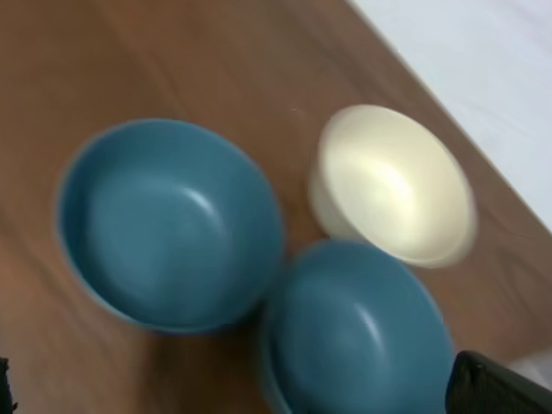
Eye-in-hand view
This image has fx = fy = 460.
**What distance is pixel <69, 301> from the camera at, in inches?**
12.9 in

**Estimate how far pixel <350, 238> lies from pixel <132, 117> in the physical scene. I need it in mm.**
230 mm

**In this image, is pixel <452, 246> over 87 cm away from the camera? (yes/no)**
no

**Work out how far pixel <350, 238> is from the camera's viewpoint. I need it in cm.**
41.0 cm

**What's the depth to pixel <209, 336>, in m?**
0.366 m

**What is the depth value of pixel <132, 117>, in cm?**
42.4 cm

